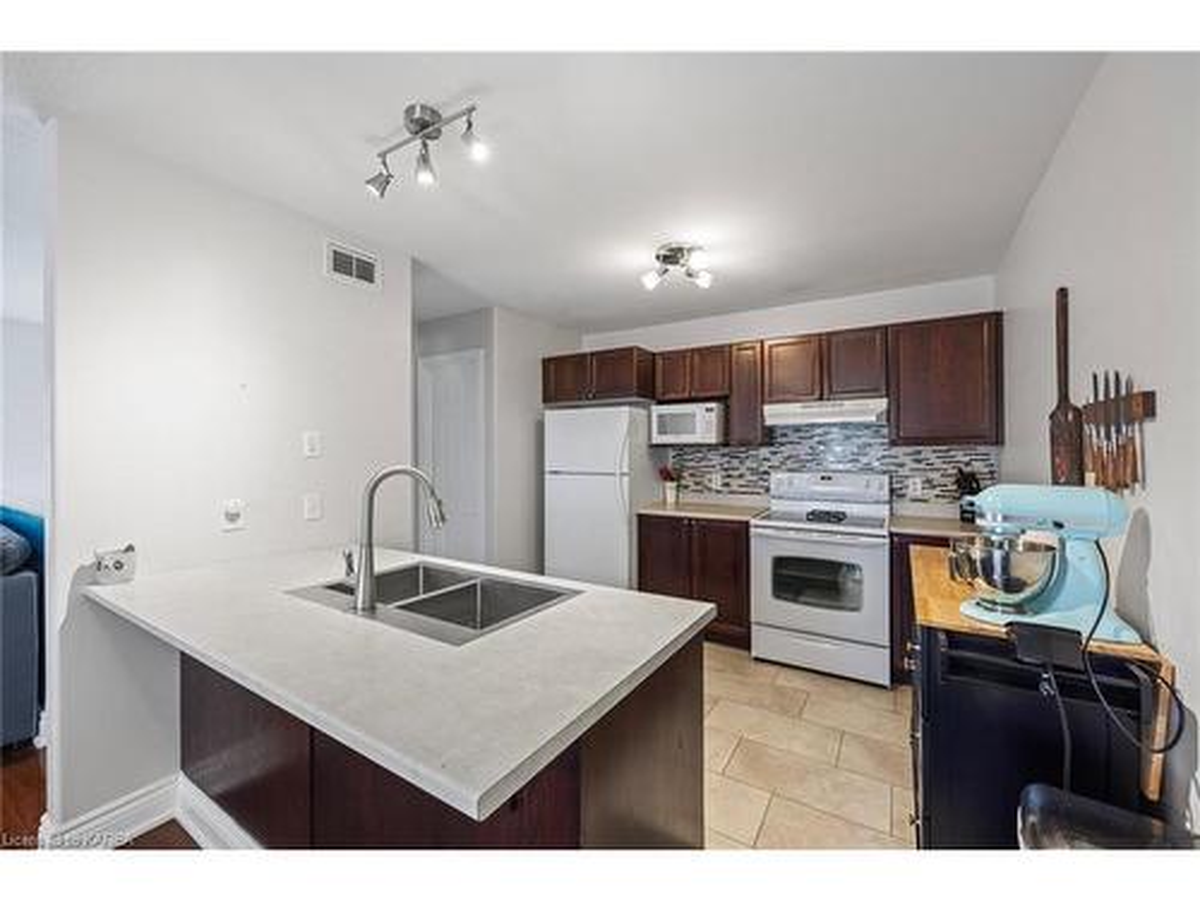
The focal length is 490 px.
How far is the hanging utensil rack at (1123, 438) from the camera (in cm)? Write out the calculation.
Opposite edges: (1119, 371), (1098, 486)
Physical span ≈ 28.1 cm
Span in pixels = √((1119 - 1098)² + (486 - 371)²) = 117 px
Distance = focal length × physical span / span in pixels = 490 × 28.1 / 117 = 117.7 cm
